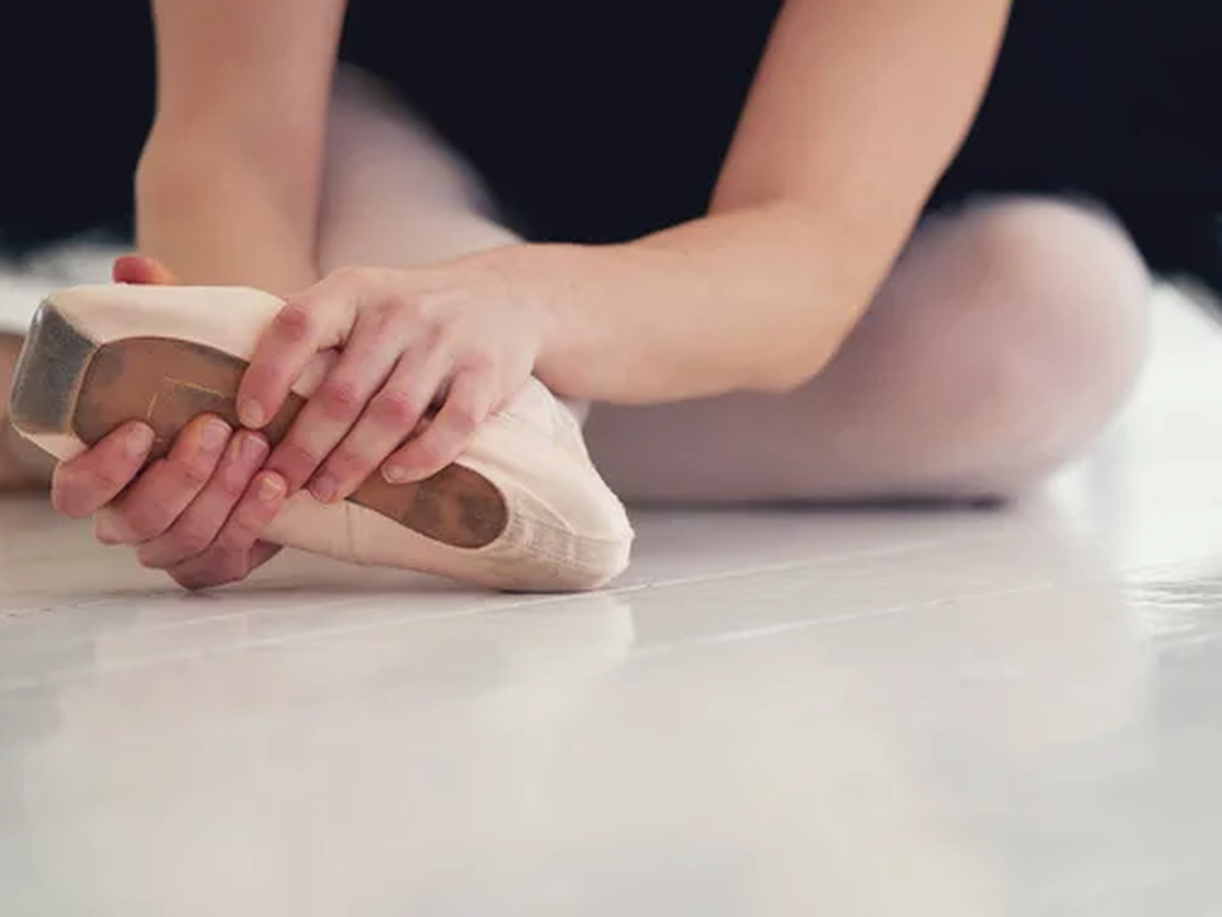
### For a two-finger grasp, how wide is the second pointe shoe near x=384, y=522?
0.067 meters

### What's your best estimate of how long the second pointe shoe near x=384, y=522 is?
0.220 meters

